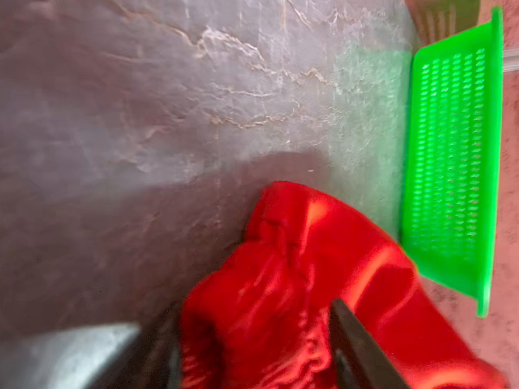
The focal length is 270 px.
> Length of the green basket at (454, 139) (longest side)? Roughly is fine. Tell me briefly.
The longest measurement of the green basket at (454, 139) is around 31 centimetres.
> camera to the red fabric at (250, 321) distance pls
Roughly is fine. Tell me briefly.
The red fabric at (250, 321) lies at roughly 8 centimetres from the camera.
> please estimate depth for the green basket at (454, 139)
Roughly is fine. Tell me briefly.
In this image, the depth of the green basket at (454, 139) is roughly 35 centimetres.
